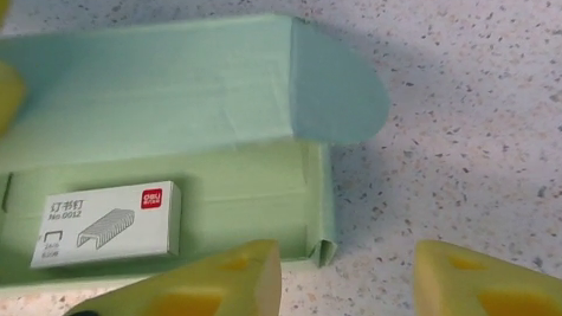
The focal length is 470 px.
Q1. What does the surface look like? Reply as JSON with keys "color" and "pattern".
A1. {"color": "whitish", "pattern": "speckled"}

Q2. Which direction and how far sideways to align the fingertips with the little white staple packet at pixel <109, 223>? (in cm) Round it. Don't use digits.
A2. left ten centimetres

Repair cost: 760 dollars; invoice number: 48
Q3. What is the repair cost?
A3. 760 dollars

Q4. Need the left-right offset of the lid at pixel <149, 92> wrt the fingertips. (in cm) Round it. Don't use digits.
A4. left four centimetres

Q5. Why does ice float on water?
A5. Ice is less dense than liquid water because its molecules are spaced farther apart.

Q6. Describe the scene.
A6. An open pale green box sits on a speckled surface, with its flap raised over part of it. Inside is a small white box with a red logo and a picture of staples. Yellow gripper parts show at the edges of the view.

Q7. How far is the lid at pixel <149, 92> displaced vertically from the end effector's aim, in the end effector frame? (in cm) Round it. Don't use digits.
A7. up three centimetres

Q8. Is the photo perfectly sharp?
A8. No, it looks somewhat soft, with blur on the parts closest to the camera.

